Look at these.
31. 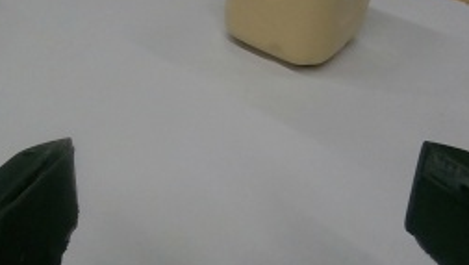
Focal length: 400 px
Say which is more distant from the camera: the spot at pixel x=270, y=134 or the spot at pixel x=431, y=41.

The spot at pixel x=431, y=41

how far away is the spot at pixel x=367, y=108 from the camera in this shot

254 millimetres

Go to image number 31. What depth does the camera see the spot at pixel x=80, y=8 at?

326 millimetres

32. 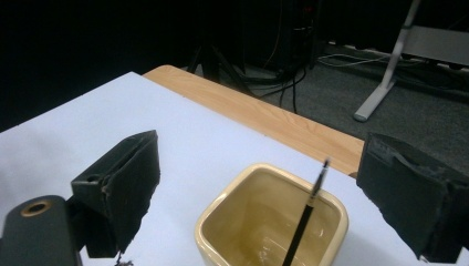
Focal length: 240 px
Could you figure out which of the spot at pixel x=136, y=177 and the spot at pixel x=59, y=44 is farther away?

The spot at pixel x=59, y=44

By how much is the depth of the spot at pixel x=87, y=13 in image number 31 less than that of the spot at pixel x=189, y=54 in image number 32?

1306 millimetres

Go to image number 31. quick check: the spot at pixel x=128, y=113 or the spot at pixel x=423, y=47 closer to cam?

The spot at pixel x=128, y=113

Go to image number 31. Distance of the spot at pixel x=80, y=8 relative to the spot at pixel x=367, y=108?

237 millimetres

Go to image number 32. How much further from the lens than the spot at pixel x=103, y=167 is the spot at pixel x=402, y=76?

1523 millimetres

